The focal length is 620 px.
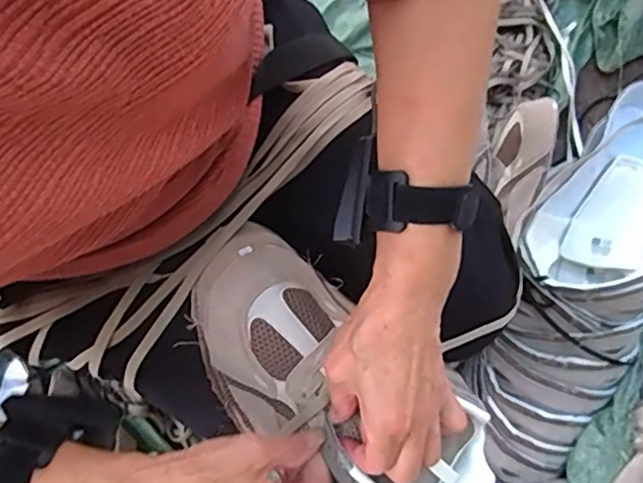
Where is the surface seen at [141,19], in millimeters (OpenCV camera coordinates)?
(-66, -81, 228)

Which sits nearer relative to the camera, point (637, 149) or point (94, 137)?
point (94, 137)

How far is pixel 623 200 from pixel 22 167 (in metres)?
0.67

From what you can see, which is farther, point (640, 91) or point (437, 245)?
point (640, 91)

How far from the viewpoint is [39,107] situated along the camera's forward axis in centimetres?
22.8

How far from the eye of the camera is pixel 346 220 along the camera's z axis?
40.3 centimetres

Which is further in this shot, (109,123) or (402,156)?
(402,156)

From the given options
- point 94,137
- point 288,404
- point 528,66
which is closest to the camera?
point 94,137

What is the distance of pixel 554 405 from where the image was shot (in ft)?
2.24

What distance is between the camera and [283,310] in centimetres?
42.3

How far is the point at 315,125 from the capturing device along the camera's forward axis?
1.535 feet

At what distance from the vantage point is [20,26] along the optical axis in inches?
8.07

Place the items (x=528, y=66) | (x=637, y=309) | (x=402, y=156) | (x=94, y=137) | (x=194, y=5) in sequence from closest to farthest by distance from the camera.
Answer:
(x=194, y=5), (x=94, y=137), (x=402, y=156), (x=637, y=309), (x=528, y=66)

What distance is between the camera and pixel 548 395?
2.246 ft

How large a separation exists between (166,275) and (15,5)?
27.0 centimetres

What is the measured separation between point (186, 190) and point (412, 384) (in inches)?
7.58

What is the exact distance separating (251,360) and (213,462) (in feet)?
0.28

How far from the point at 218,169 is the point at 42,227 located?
17.1cm

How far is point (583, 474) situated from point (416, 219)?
48.7cm

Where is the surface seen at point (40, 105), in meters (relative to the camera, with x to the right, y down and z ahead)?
(-0.103, -0.050, 0.227)

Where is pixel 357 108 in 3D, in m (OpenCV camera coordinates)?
(0.028, -0.101, 0.475)

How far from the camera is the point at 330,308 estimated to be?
0.45m

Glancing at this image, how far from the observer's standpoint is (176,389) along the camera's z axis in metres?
0.48
